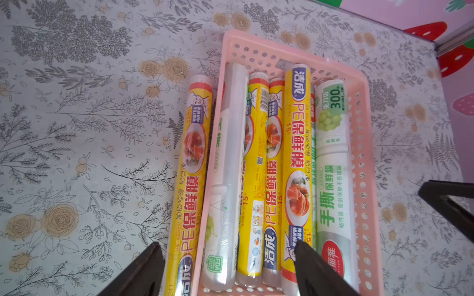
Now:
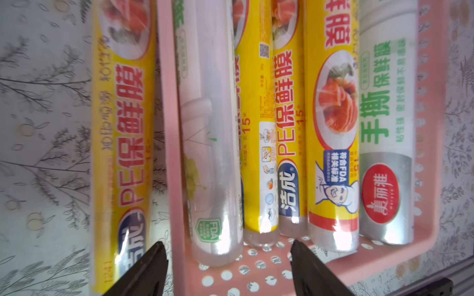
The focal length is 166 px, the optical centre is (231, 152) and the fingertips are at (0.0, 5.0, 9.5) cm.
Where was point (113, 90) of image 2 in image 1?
[184, 188]
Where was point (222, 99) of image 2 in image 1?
[233, 186]
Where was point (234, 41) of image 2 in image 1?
[244, 154]
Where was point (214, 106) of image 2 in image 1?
[228, 189]
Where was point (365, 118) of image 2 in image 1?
[321, 207]
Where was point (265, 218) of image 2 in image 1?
[251, 264]
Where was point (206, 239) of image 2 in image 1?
[212, 269]
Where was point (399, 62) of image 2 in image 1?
[338, 178]
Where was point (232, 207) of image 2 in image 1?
[230, 251]
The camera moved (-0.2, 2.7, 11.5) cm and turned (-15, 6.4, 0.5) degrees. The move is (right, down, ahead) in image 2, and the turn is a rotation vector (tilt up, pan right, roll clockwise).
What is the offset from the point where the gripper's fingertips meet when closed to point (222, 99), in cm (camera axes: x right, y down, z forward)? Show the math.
Same point in image 1: (233, 186)
Lens distortion: small, but non-square pixels can throw off triangulation
Estimated depth ≈ 12.5 cm
Right of the camera ≈ -0.7 cm
Down from the camera ≈ -3.8 cm
Offset = (right, down, depth) - fingertips = (-0.7, -3.8, 12.5) - (0.0, 5.0, 9.5) = (-0.7, -8.8, 3.0) cm
Would the fingertips close on that exact spot? no
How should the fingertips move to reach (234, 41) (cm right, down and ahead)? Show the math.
Same point in image 1: (244, 154)
Lens distortion: small, but non-square pixels can throw off triangulation
Estimated depth ≈ 13.9 cm
Right of the camera ≈ 0.2 cm
Down from the camera ≈ -8.8 cm
Offset = (right, down, depth) - fingertips = (0.2, -8.8, 13.9) - (0.0, 5.0, 9.5) = (0.2, -13.8, 4.4) cm
Would the fingertips close on that exact spot? no
